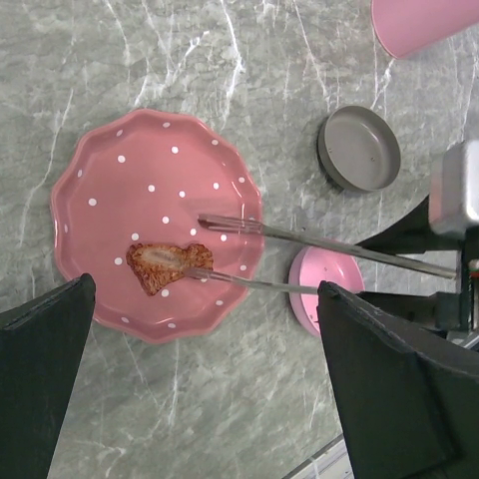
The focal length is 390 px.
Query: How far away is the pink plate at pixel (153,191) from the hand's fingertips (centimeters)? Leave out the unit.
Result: 20.7
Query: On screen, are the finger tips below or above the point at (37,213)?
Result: below
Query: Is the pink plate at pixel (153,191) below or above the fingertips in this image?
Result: above
